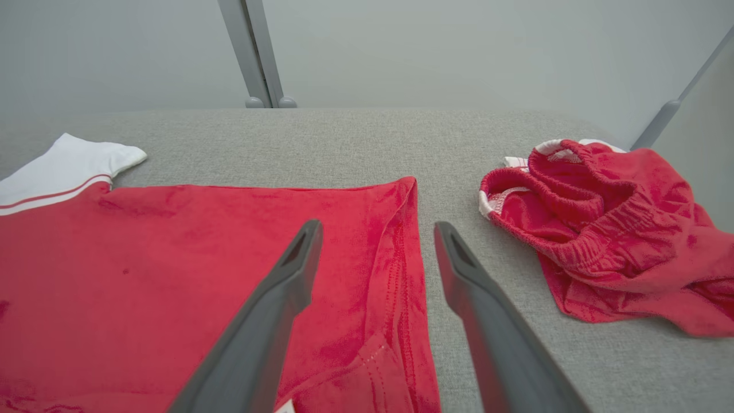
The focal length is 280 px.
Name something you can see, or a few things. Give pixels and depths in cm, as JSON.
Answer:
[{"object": "garment", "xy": [201, 258], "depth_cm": 20.0}]

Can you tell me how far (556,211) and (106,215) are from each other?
0.349 m

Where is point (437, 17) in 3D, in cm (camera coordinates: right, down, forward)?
(12.9, -35.8, 52.8)

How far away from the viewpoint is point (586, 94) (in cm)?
64.4

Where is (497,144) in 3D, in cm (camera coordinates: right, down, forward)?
(13.8, -6.7, 30.6)

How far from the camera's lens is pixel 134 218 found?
224 mm

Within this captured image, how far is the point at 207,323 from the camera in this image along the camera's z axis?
170 mm

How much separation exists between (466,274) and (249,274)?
0.518ft

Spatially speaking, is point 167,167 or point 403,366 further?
point 167,167

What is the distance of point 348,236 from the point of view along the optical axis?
213 millimetres

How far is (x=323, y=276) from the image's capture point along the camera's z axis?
191mm

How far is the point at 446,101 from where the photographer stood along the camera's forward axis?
2.135 ft

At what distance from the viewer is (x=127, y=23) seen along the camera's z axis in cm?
51.0

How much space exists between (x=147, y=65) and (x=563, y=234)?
0.775m

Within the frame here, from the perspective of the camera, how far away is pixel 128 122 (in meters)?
0.343

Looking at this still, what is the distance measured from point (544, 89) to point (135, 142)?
0.760m

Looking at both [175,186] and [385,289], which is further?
[175,186]

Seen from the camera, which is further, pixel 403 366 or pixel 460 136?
pixel 460 136
